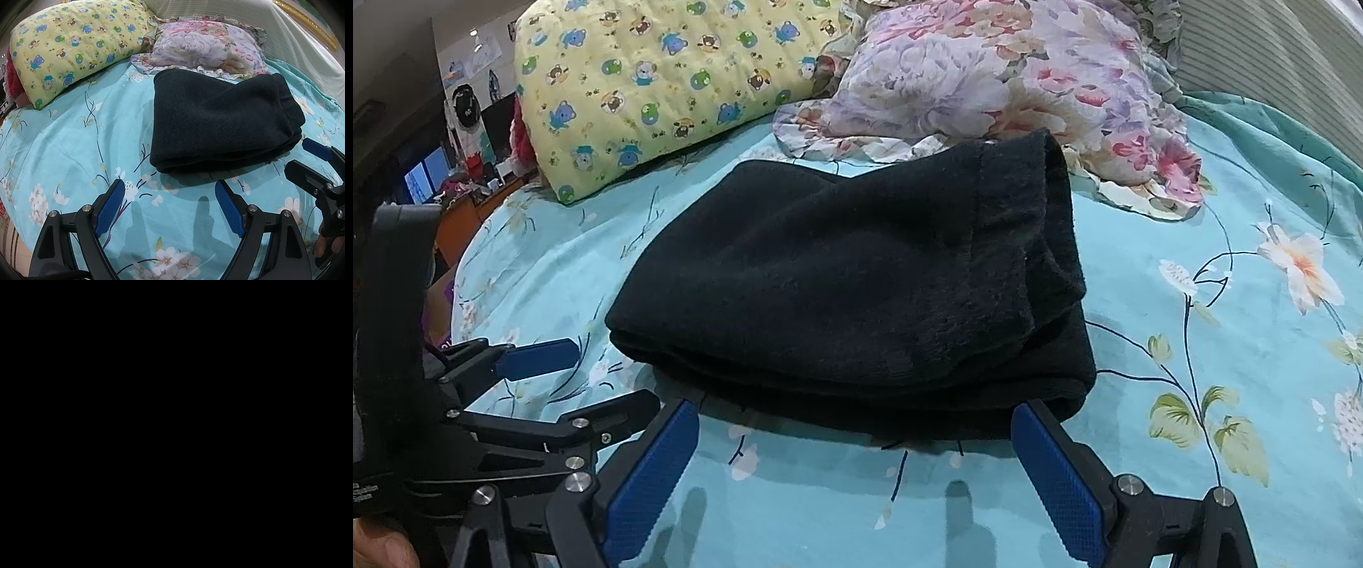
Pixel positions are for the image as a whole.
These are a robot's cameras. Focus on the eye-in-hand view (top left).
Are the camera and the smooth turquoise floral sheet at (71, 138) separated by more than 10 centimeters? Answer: yes
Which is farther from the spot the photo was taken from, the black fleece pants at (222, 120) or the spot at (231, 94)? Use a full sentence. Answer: In terms of distance to the camera, between the black fleece pants at (222, 120) and the spot at (231, 94) the larger belongs to the spot at (231, 94).
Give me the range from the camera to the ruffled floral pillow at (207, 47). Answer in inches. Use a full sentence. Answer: Along the camera's viewing axis, the ruffled floral pillow at (207, 47) is 11.6 inches out.
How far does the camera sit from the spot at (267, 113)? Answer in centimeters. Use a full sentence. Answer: Seen from the camera, the spot at (267, 113) lies at a depth of 13.4 centimeters.
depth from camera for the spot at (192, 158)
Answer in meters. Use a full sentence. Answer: From the viewpoint of this photo, the spot at (192, 158) is 0.118 meters away.
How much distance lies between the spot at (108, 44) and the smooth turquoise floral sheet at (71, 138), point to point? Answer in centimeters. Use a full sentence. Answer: From the spot at (108, 44) to the smooth turquoise floral sheet at (71, 138) it is 27.4 centimeters.
